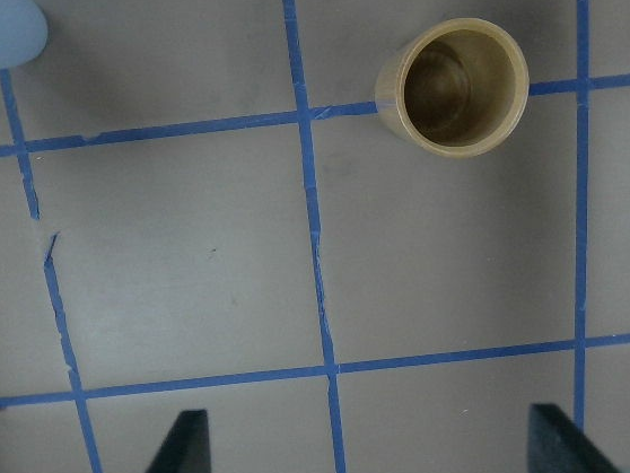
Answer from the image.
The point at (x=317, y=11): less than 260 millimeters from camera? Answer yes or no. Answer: No
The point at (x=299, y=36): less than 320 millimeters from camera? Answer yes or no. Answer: No
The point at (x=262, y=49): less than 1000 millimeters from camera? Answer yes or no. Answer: Yes
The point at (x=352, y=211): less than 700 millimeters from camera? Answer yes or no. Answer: Yes
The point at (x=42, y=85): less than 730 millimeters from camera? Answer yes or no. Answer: Yes
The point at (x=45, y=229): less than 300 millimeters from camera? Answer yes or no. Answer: No
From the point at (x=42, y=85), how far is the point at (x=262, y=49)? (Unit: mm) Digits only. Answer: 189
